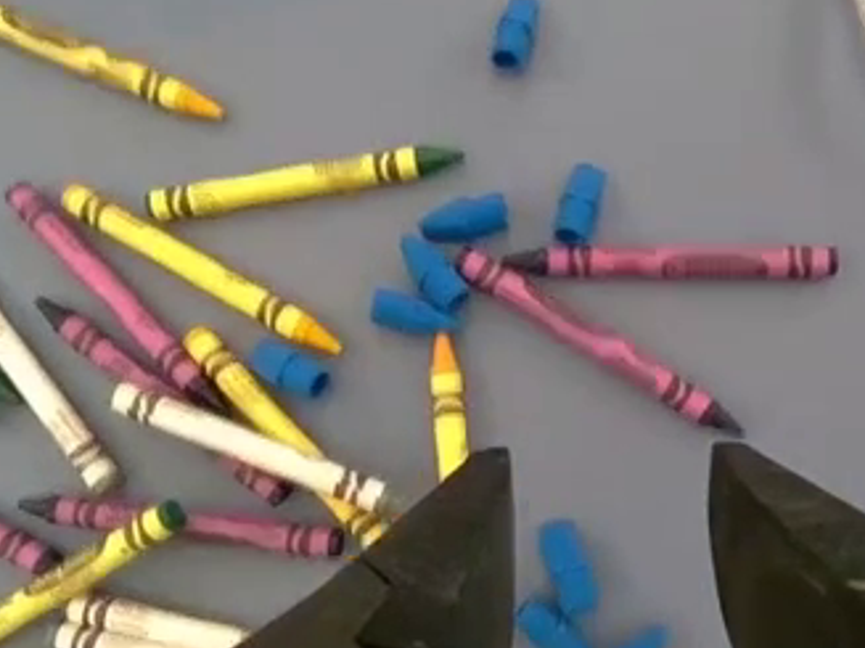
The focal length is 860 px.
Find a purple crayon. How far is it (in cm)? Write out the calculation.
Pixel: (485, 273)
Edge pixels: (459, 257), (741, 430)
Apparent span = sqrt((741 - 459)^2 + (430 - 257)^2) = 331 px
Physical span: about 9.1 cm
Distance from the camera = focal length * physical span / apparent span = 860 * 9.1 / 331 = 23.6 cm
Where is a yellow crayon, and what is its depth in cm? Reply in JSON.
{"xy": [9, 25], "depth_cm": 25.3}
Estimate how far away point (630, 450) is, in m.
0.237
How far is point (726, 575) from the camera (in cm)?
9.7
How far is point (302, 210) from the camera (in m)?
0.249
